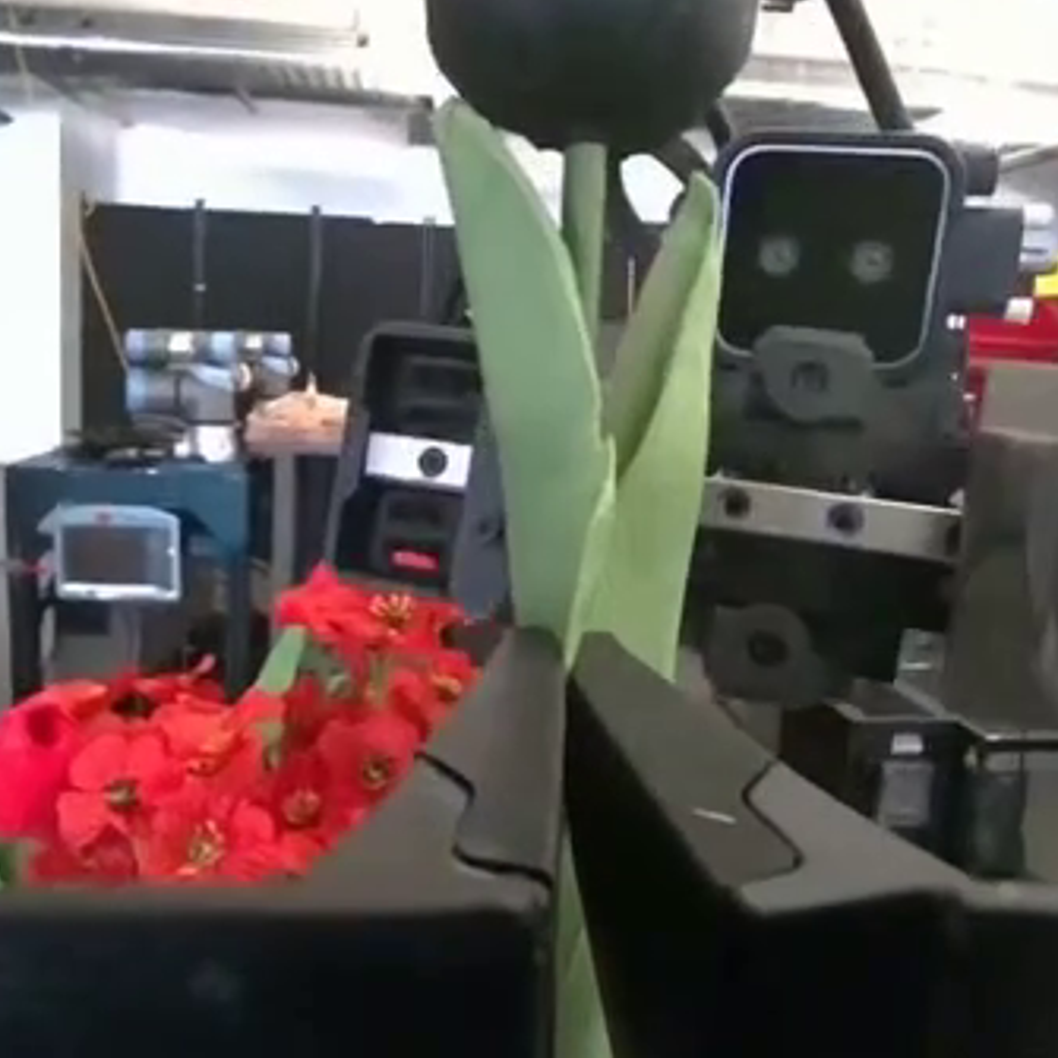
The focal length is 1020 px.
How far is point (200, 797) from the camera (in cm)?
25.1
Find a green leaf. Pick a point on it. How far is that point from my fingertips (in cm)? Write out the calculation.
Where the fingertips would meet: pixel (568, 669), depth ≈ 10.9 cm
Green leaf: pixel (532, 326), depth ≈ 10.5 cm
Forward = object depth - fingertip depth = 10.5 - 10.9 = -0.4 cm
Right of the fingertips ≈ -0.4 cm
Down from the fingertips ≈ -3.6 cm
Distance = √(forward² + right² + down²) = √((-0.4)² + (-0.4)² + (-3.6)²) = 3.6 cm
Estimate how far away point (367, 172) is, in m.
4.864
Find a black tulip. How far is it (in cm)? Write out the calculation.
Location: (595, 14)
Edge pixels: (431, 36), (750, 36)
Size in the image = 750 - 431 = 319 px
Actual size ≈ 3.5 cm
Distance from the camera = focal length · actual size / size in the image = 1020 · 3.5 / 319 = 11.2 cm
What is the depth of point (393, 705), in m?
0.303
